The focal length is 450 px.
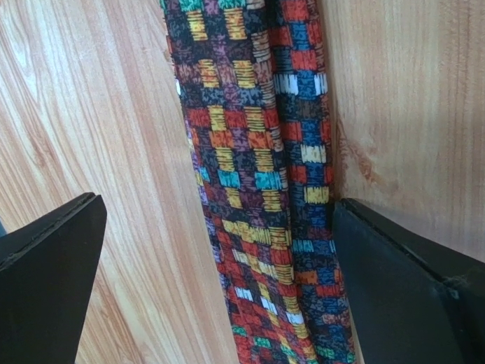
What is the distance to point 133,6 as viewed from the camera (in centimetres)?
14.4

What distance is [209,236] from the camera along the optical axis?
19.0 centimetres

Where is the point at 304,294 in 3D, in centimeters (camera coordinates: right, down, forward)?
(2.2, 4.1, 16.9)

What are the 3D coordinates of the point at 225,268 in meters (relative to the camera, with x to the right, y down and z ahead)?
(-0.007, 0.035, 0.182)

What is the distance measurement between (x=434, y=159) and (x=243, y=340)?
0.386 ft

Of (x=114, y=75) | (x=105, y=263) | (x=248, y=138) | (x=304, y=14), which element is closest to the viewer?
(x=304, y=14)

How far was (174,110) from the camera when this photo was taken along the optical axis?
0.528 ft

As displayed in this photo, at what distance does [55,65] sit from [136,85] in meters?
0.038

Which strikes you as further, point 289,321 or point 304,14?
point 289,321

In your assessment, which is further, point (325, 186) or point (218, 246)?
point (218, 246)

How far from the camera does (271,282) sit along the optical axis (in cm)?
16.8

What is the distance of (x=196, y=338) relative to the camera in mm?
235

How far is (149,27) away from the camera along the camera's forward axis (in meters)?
0.146

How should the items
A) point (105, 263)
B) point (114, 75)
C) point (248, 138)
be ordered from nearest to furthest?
1. point (248, 138)
2. point (114, 75)
3. point (105, 263)

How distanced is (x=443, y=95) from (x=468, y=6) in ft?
0.077

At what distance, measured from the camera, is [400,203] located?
0.476ft

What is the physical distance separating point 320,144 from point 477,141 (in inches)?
1.66

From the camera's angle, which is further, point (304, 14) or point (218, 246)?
point (218, 246)

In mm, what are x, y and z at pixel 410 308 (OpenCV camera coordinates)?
(34, 25, 94)

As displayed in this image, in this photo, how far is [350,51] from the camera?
125 millimetres

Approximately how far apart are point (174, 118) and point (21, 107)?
0.079 meters

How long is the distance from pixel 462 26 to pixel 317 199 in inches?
2.52

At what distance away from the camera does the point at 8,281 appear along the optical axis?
0.276 ft
